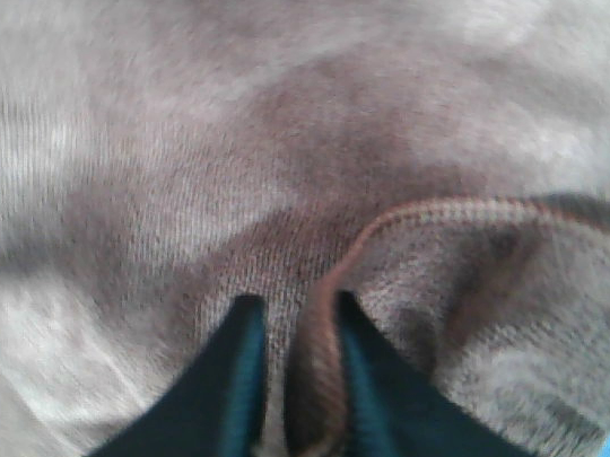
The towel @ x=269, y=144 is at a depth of 13.5 cm.
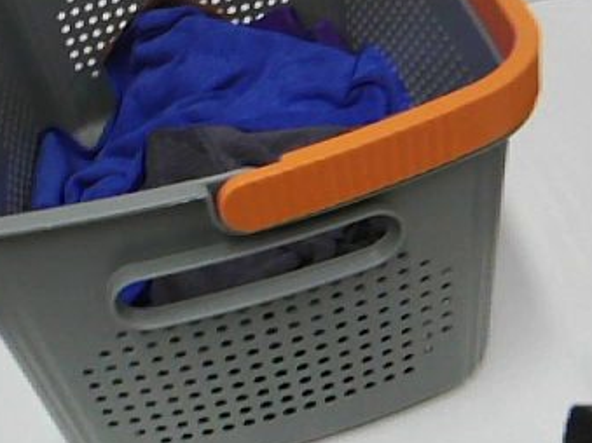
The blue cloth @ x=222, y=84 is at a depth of 61.1 cm.
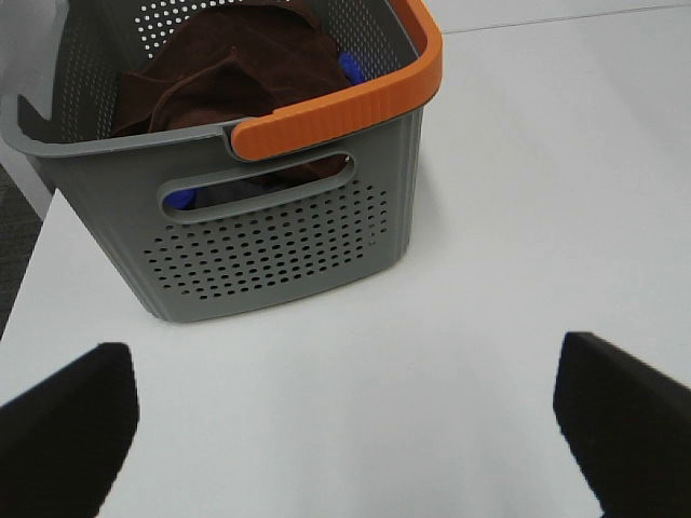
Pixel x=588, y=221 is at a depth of 47.5 cm.
